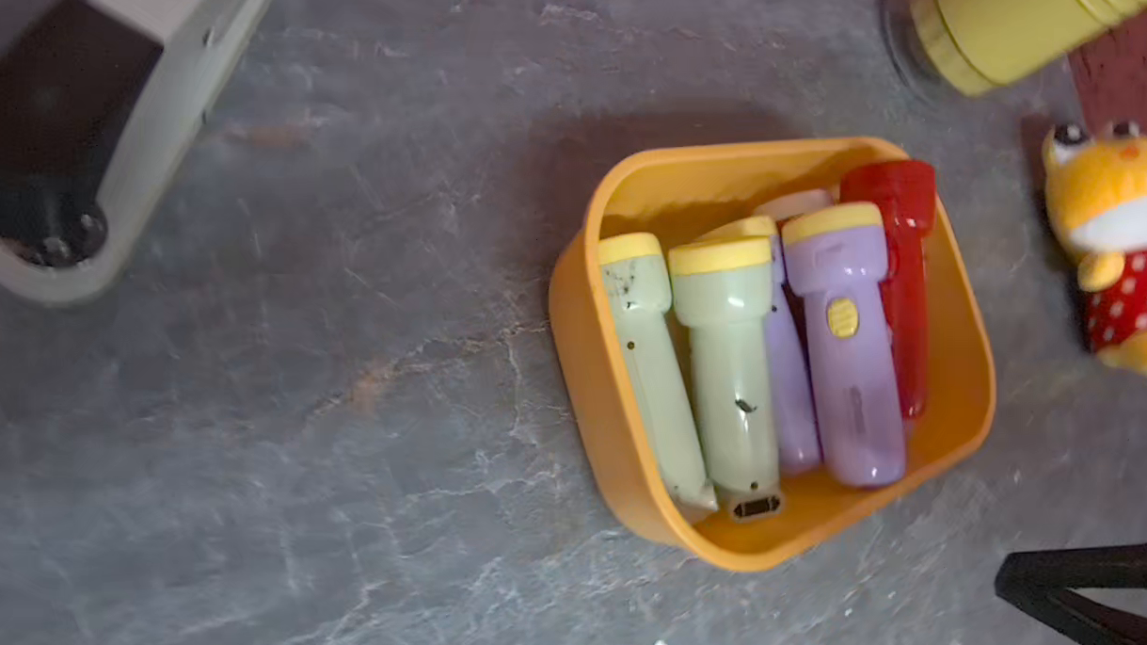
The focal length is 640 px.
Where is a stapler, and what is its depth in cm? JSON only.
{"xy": [66, 138], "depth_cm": 16.7}
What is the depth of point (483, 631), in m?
0.253
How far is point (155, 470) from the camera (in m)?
0.211
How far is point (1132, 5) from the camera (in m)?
0.398
